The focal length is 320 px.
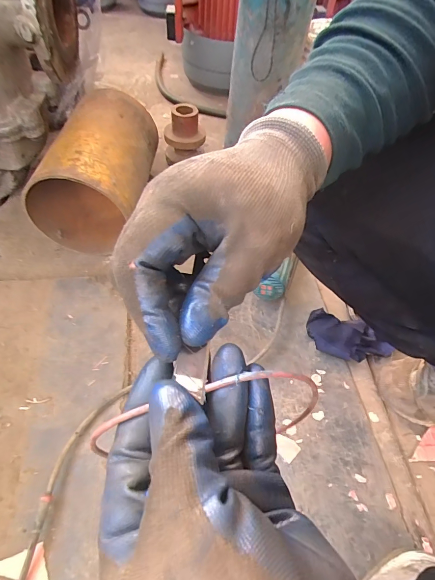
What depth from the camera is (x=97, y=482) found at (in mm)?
478

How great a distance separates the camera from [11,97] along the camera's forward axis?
0.581m

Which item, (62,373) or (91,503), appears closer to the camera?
(91,503)

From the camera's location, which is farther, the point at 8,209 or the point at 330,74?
the point at 8,209

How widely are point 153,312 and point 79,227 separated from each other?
0.712 metres

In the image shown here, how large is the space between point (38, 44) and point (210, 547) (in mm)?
650

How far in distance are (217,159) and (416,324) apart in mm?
362

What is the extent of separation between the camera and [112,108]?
715 millimetres

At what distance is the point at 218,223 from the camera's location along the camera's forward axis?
17.2 centimetres

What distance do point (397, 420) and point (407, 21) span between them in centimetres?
57.7

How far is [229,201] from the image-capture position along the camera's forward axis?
0.164 m

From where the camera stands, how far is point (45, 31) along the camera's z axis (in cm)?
47.2

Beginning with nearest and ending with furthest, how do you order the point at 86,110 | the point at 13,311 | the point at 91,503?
the point at 91,503
the point at 13,311
the point at 86,110

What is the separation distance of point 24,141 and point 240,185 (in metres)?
0.645

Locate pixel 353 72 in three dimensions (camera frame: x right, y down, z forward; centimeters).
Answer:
(9.6, -15.4, 22.5)

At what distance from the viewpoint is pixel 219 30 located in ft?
4.069

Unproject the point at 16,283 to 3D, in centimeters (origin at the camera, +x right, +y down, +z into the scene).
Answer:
(-42.4, -1.4, 67.1)

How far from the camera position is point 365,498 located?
482 millimetres

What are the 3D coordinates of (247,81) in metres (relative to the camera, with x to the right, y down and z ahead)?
(0.071, -0.498, 0.757)

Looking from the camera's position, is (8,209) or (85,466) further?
(8,209)

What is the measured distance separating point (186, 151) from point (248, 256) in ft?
2.701

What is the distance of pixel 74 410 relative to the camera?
1.729ft

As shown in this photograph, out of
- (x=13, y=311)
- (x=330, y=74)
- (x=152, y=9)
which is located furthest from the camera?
(x=152, y=9)
